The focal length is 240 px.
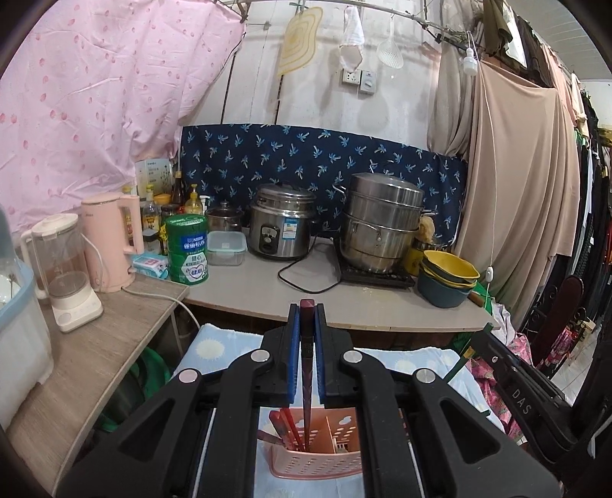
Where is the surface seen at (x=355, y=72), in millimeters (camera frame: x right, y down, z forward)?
(242, -864, 900)

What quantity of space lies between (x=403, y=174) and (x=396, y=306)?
63.8cm

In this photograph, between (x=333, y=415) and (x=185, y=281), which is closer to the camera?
(x=333, y=415)

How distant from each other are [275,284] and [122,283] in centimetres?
45.6

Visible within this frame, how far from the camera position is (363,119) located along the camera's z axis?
1025 millimetres

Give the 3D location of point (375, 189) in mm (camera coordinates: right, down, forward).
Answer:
(216, -185, 699)

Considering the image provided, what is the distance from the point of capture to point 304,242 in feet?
2.927

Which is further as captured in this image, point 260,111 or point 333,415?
point 260,111

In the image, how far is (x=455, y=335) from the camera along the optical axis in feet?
2.585

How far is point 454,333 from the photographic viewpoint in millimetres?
755

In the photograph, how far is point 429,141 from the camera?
1040mm

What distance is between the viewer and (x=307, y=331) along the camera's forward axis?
108mm

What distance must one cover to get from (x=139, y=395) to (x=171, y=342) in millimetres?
209

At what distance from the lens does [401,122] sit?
1024 mm

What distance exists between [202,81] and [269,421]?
1.284 metres

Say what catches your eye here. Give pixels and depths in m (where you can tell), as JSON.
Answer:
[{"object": "dark red chopstick", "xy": [307, 368]}, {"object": "pink holder", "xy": [325, 448], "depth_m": 0.206}]

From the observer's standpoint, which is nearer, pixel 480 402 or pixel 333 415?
pixel 333 415

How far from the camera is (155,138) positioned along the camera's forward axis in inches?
30.72
